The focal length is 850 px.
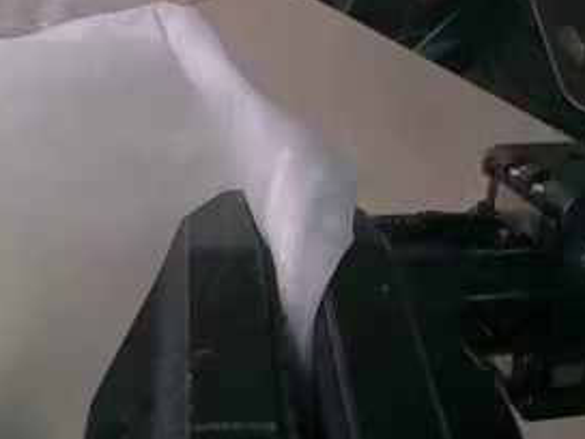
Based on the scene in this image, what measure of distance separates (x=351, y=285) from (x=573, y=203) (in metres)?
0.106

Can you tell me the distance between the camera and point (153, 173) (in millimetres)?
106

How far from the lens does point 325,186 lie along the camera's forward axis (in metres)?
0.085

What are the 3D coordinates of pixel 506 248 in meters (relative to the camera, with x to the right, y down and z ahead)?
(0.041, 0.005, 0.174)

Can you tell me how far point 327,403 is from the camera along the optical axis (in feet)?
0.216

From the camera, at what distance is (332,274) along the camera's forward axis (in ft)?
0.249

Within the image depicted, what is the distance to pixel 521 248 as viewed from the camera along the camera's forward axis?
173mm

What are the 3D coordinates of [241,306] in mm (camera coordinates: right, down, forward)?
(-4, 7, 71)

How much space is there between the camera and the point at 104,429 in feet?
0.209

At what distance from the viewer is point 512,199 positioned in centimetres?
18.7

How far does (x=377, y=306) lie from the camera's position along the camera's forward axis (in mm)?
72

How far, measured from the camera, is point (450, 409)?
0.216 ft

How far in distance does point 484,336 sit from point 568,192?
1.28 inches

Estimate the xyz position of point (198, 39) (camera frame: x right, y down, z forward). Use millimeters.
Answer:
(-14, -26, 121)
